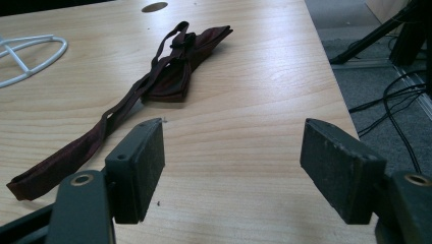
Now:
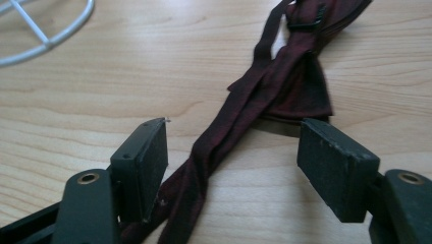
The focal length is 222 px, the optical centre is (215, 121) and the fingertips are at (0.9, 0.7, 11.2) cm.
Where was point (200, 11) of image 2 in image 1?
[135, 46]
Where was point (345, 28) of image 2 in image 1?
[221, 48]
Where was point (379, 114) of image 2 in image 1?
[222, 92]
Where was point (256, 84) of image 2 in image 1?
[145, 79]
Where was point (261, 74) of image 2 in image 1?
[150, 73]
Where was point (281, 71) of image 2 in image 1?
[158, 70]
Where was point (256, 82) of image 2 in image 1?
[146, 78]
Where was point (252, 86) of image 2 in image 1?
[143, 80]
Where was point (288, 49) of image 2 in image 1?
[166, 58]
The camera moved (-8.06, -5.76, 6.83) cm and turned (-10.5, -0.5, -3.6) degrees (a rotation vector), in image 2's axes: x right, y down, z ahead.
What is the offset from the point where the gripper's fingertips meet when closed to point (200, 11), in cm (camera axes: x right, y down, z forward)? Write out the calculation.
In image 1: (135, 46)
Lens distortion: small
Without the rotation = (135, 46) rotated by (10.5, 0.5, 3.6) degrees = (137, -8)
Parallax in x = 137 - 200 = -63 px
Pixels from centre = 137 - 215 = -78 px
Depth = (focal length × move right - pixels from centre × move ahead) / parallax = (222 × (-8.06) - (-78) × 6.83) / (-63) = (-1789.32 - (-532.74)) / (-63) = -1256.58 / (-63) = 19.9 cm
Right of the camera = (x - centre x) × depth / focal length = (200 - 215) × 19.9 / 222 = -1.3 cm
Down from the camera = (y - centre y) × depth / focal length = (11 - 121) × 19.9 / 222 = -9.9 cm
Offset = (right, down, depth) - fingertips = (-1.3, -9.9, 19.9) - (0.9, 0.7, 11.2) = (-2.2, -10.6, 8.7) cm
If I closed now, would that point be between the fingertips? no
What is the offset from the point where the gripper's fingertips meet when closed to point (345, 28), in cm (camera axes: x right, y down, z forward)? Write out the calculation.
In image 1: (221, 48)
Lens distortion: small
Without the rotation = (221, 48) rotated by (10.5, 0.5, 3.6) degrees = (230, 0)
Parallax in x = 230 - 345 = -115 px
Pixels from centre = 230 - 215 = 15 px
Depth = (focal length × move right - pixels from centre × move ahead) / parallax = (222 × (-8.06) - 15 × 6.83) / (-115) = (-1789.32 - 102.45) / (-115) = -1891.77 / (-115) = 16.5 cm
Right of the camera = (x - centre x) × depth / focal length = (345 - 215) × 16.5 / 222 = 9.7 cm
Down from the camera = (y - centre y) × depth / focal length = (28 - 121) × 16.5 / 222 = -6.9 cm
Offset = (right, down, depth) - fingertips = (9.7, -6.9, 16.5) - (0.9, 0.7, 11.2) = (8.8, -7.6, 5.3) cm
If I closed now, would that point be between the fingertips? no
